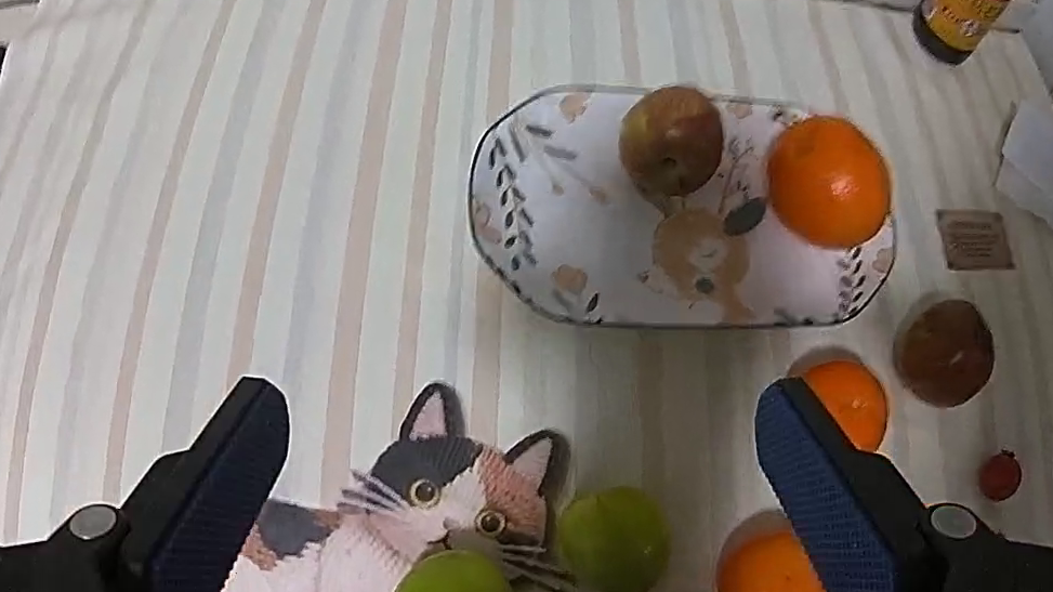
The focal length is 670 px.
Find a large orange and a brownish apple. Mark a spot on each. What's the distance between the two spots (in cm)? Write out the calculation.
Large orange: at (828, 179), depth ≈ 35.5 cm
Brownish apple: at (671, 141), depth ≈ 36.8 cm
Offset in the image plane ≈ 9.5 cm
Depth offset = 36.8 - 35.5 = 1.3 cm
Distance = √(offset in the image plane² + depth offset²) = √(9.5² + 1.3²) = 9.6 cm
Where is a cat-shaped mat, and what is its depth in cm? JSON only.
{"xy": [384, 536], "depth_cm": 32.3}
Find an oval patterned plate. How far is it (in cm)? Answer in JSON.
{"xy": [525, 211], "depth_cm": 40.5}
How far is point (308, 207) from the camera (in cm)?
41.0
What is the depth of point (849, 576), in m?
0.072
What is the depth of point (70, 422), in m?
0.334
